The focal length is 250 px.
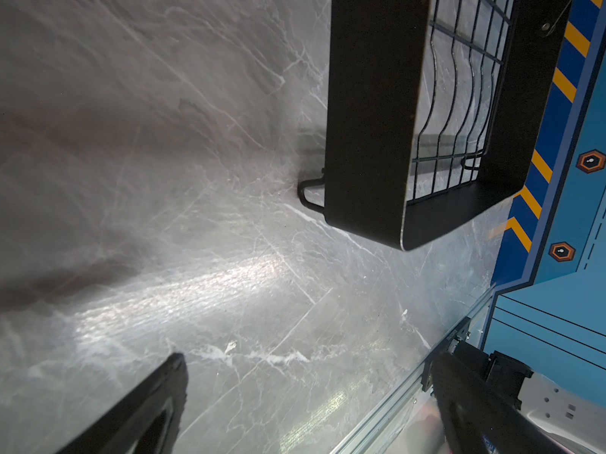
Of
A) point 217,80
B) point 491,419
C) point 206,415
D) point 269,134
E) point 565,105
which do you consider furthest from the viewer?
point 565,105

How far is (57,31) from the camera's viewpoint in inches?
3.40

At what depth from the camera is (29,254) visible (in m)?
0.096

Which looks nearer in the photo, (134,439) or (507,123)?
(134,439)

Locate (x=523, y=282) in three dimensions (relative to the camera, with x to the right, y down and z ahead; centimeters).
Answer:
(57.6, 13.5, 64.1)

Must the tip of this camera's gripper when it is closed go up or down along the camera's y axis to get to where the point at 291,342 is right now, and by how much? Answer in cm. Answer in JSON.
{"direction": "down", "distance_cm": 3.5}

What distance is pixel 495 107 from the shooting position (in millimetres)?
290

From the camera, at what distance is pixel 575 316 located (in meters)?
0.576

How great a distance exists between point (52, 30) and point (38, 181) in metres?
0.047

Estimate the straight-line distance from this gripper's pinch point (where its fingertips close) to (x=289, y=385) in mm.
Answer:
138

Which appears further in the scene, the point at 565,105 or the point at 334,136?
the point at 565,105

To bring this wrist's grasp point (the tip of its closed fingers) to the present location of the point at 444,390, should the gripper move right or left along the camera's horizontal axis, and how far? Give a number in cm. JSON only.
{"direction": "right", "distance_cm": 4.6}

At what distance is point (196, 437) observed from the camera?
0.540 ft

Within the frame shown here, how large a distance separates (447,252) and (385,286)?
165 mm

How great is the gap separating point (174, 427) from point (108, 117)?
107 millimetres

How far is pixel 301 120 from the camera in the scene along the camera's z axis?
0.506 feet

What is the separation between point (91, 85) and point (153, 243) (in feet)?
0.202

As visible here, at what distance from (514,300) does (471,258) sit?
344 mm

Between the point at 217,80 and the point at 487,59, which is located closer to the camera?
the point at 217,80

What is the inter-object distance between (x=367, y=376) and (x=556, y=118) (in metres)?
0.685

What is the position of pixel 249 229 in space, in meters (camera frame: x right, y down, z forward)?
(-0.031, 0.001, 0.151)

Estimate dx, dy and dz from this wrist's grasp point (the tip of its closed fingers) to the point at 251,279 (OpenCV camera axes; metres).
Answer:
(-0.036, -0.018, 0.065)

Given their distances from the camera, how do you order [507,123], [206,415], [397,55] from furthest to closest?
[507,123]
[206,415]
[397,55]

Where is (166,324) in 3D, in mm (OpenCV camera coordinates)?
(-70, 47, 134)

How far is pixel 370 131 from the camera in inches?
4.44

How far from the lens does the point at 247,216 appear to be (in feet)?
0.485

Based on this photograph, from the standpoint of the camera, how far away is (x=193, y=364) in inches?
5.93
